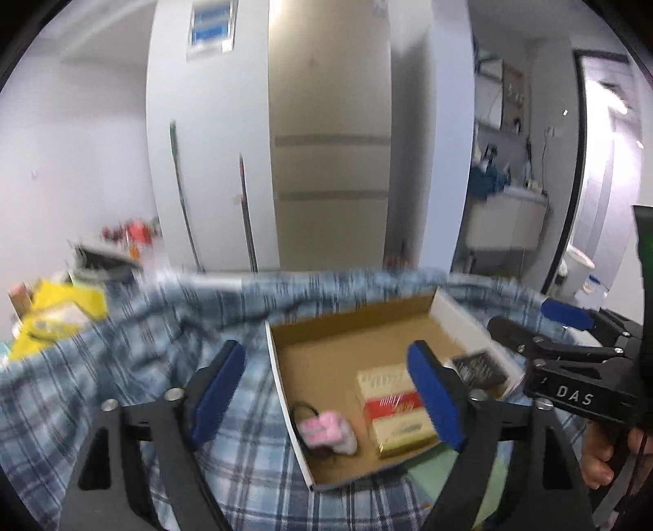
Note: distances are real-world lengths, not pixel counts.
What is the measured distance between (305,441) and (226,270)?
68.73 inches

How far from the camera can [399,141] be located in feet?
4.445

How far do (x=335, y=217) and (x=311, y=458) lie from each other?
1035mm

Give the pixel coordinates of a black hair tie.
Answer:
[293, 411]

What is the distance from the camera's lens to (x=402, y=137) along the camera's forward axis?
133.8cm

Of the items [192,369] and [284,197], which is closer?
[192,369]

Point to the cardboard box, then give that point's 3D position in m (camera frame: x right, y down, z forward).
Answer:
(355, 323), at (0.037, 0.060, 0.310)

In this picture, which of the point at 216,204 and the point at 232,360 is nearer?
the point at 232,360

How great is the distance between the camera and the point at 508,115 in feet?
4.050

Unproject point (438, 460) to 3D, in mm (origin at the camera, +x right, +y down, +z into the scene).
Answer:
(103, 170, 168)

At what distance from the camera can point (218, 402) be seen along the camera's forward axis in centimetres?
8.0

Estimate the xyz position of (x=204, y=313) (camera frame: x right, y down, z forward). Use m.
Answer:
(-0.165, 0.051, 0.309)

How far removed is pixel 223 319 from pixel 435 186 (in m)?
1.191

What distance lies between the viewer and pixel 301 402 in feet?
0.746

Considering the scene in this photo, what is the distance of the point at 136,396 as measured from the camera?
0.195 meters

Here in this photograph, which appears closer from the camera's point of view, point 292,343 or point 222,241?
point 292,343

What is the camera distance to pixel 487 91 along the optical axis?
114.1 cm

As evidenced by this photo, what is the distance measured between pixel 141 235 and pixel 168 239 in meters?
1.110

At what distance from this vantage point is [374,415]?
19.4 cm
